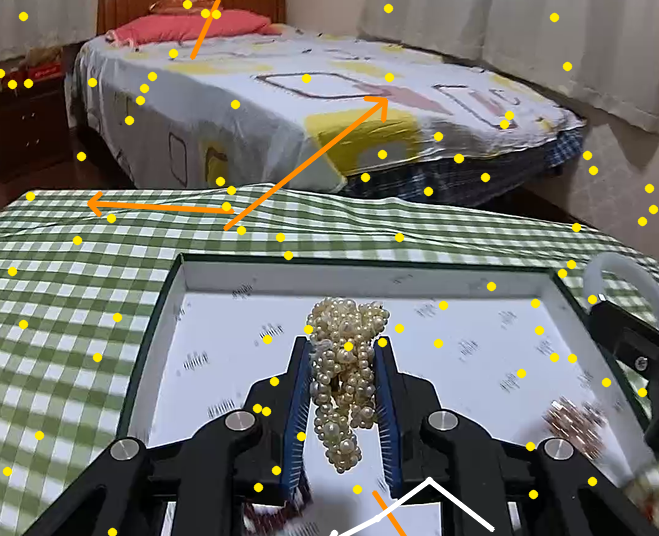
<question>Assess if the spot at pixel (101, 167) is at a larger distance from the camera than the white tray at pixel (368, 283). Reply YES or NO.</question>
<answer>YES</answer>
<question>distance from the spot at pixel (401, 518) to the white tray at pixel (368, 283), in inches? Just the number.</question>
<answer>7</answer>
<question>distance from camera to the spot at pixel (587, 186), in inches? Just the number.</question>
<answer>55</answer>
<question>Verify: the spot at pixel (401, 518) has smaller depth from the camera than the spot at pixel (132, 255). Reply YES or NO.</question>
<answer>YES</answer>
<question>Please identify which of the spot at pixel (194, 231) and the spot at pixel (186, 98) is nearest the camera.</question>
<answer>spot at pixel (194, 231)</answer>
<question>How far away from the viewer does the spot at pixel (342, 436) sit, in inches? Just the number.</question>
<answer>4</answer>
